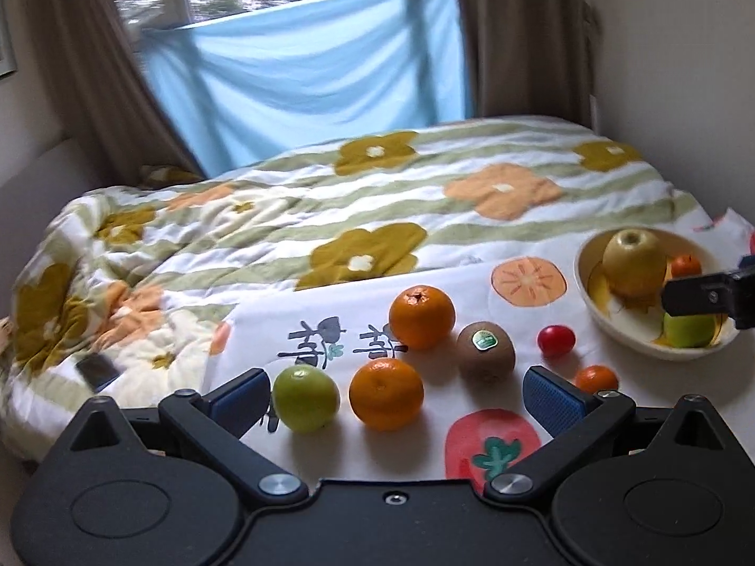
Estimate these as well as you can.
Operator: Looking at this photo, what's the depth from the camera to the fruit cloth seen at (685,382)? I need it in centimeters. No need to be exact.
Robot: 28 centimeters
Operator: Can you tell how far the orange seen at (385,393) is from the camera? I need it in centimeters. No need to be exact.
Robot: 29 centimeters
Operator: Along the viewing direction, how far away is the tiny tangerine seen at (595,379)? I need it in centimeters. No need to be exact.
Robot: 27 centimeters
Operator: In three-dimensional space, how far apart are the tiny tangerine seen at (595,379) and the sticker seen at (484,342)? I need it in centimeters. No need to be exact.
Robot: 10 centimeters
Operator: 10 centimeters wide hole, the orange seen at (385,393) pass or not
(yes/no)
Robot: yes
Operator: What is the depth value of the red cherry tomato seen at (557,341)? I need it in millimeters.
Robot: 322 millimeters
